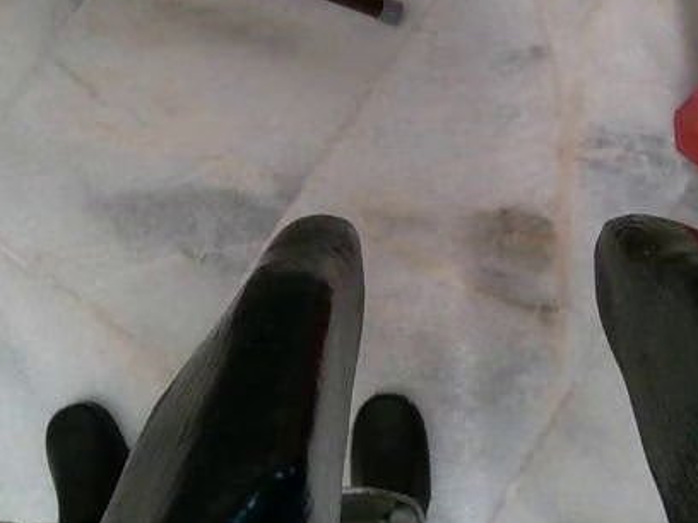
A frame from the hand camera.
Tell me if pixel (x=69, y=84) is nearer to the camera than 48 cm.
No.
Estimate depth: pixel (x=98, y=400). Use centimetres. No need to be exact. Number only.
69
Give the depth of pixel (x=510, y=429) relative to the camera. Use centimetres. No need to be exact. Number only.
65
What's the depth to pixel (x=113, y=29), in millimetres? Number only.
737
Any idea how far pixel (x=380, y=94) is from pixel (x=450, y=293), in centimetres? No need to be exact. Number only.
21
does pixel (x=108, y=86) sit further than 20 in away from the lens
Yes.
